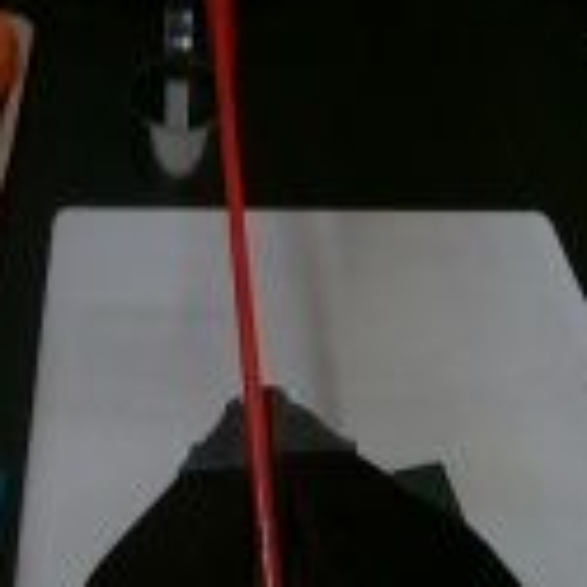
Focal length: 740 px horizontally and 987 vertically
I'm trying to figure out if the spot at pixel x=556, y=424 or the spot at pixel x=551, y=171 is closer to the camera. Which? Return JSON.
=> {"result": "spot at pixel x=556, y=424"}
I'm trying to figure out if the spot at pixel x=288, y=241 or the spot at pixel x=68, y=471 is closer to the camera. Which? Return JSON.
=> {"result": "spot at pixel x=68, y=471"}
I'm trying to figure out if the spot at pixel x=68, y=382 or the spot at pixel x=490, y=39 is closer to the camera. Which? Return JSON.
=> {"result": "spot at pixel x=68, y=382"}
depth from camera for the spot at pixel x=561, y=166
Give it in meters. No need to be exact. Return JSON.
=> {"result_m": 0.47}
